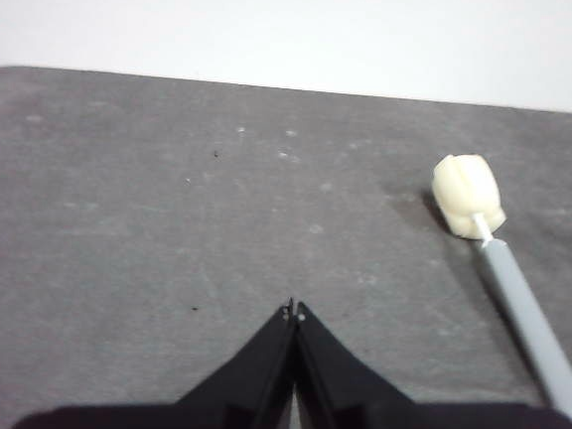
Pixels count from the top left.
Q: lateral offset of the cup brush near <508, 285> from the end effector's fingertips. Right by 15.4 centimeters.
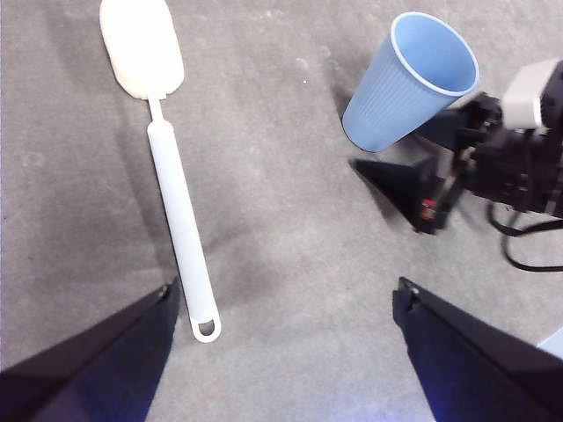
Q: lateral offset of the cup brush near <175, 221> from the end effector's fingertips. Left by 8.1 centimeters.
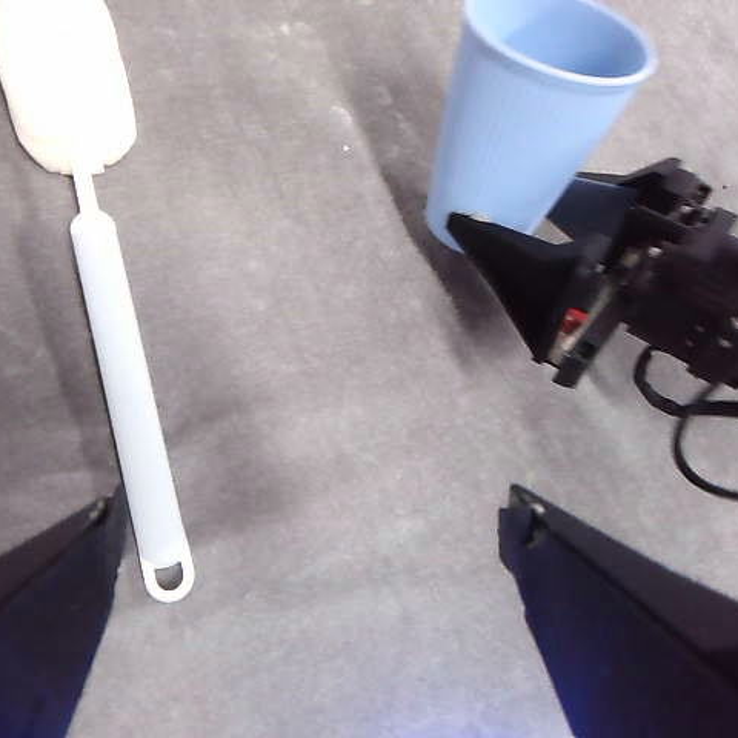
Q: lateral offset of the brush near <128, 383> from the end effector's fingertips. Left by 7.7 centimeters.
